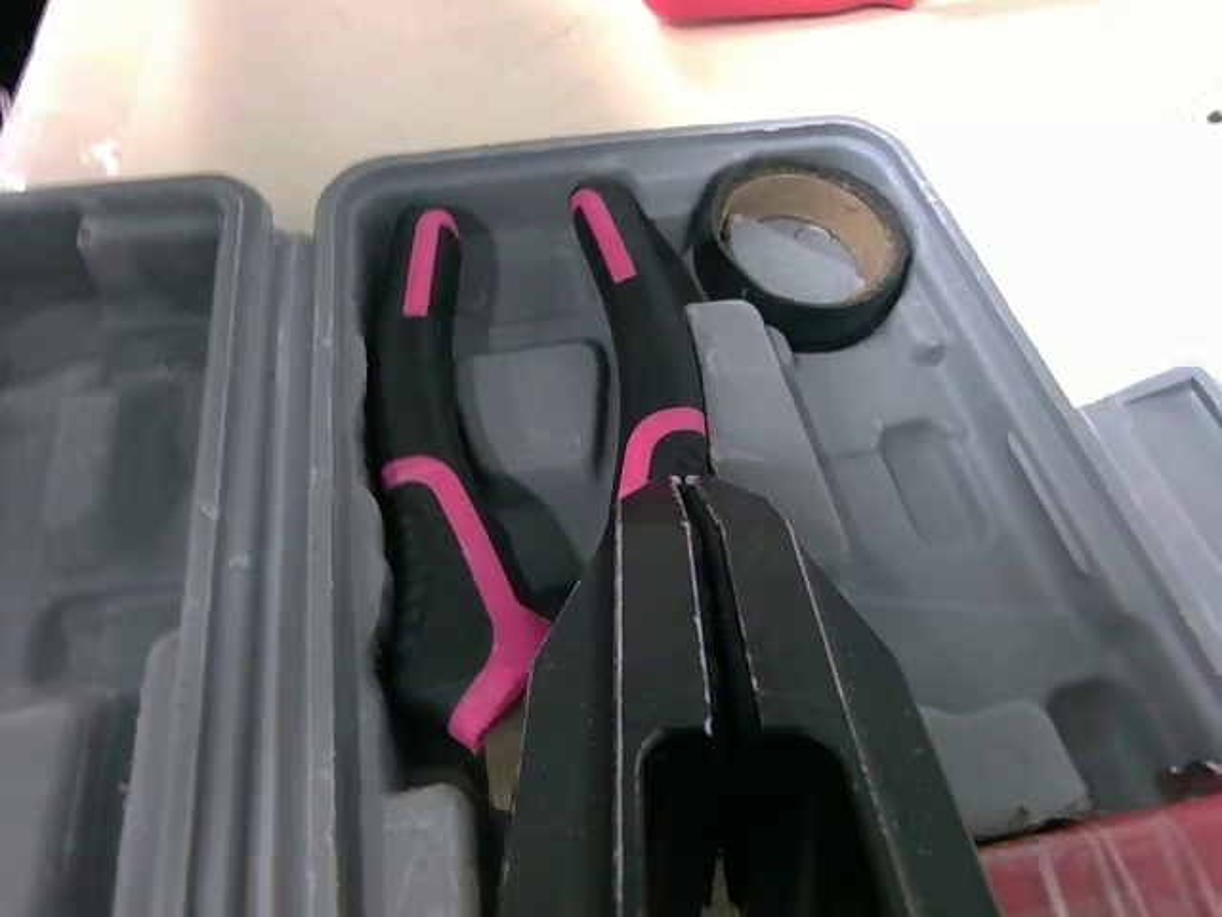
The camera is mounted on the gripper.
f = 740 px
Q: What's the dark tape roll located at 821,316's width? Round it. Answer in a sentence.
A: The span of the dark tape roll located at 821,316 from edge to edge is 0.04 meters.
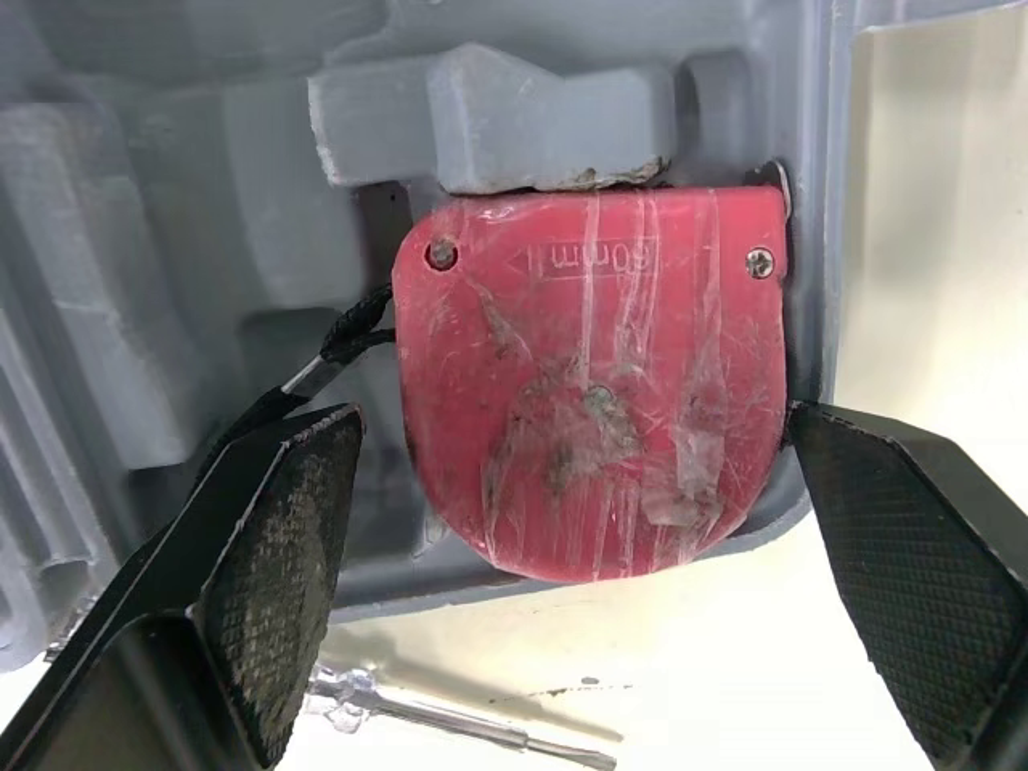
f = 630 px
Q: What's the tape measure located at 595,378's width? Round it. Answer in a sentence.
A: The span of the tape measure located at 595,378 from edge to edge is 0.06 meters.
